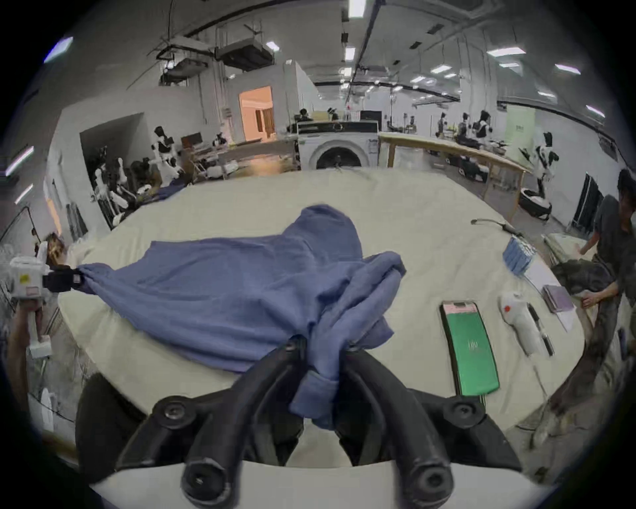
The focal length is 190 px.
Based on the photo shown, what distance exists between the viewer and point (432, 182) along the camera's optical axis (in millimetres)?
747

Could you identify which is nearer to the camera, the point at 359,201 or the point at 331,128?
the point at 359,201

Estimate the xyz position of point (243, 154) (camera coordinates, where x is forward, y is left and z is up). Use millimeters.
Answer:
(1418, 653, 873)

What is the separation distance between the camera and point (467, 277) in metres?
0.30

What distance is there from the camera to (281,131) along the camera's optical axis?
5.17 meters

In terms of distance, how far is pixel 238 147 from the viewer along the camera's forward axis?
134.5cm

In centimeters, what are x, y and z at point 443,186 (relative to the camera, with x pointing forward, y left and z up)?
(72.0, -58.7, 32.2)

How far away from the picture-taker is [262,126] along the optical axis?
16.698 feet

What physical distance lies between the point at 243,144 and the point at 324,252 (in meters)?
1.59

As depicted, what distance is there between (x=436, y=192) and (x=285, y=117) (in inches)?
238.94

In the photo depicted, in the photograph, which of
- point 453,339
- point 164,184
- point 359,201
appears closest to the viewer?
point 453,339

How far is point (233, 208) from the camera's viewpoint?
0.63m

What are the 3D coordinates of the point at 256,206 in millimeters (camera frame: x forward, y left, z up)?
(613, 210, 166)

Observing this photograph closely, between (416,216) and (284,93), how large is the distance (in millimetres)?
6339

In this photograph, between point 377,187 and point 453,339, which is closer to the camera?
point 453,339

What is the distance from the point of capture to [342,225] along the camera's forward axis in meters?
0.39

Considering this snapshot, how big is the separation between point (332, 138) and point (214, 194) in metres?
0.89

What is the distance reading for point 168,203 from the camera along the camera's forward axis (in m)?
0.82

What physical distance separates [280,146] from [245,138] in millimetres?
5410

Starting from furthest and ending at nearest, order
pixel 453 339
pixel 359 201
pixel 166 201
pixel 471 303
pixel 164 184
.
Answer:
pixel 164 184 > pixel 166 201 > pixel 359 201 > pixel 471 303 > pixel 453 339

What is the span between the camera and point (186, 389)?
17.0 centimetres

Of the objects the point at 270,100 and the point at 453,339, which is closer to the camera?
the point at 453,339

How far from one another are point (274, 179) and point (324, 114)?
6.32m
